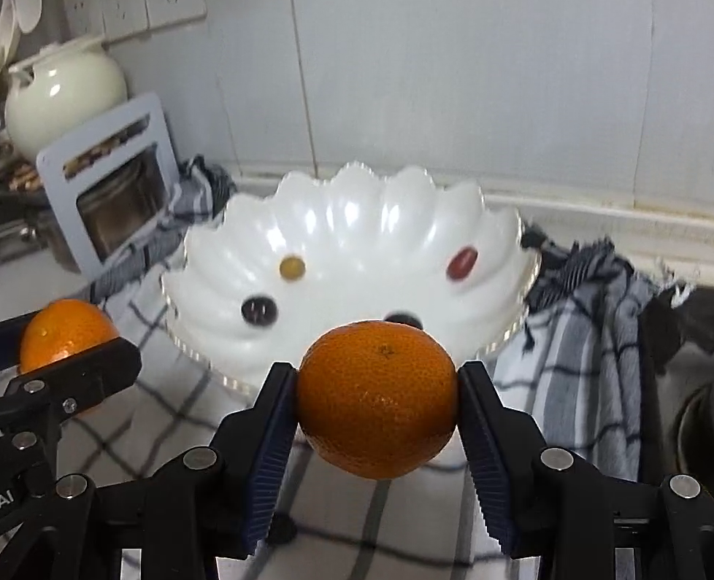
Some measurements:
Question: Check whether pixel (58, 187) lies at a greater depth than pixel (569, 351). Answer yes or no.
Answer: yes

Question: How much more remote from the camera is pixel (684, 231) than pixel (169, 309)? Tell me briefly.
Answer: About 5.9 cm further away.

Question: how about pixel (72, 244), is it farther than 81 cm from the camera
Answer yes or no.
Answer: no

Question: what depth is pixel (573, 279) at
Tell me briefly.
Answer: It's about 33.6 cm away.

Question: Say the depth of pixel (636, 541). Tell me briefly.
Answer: Looks like 6.4 cm.

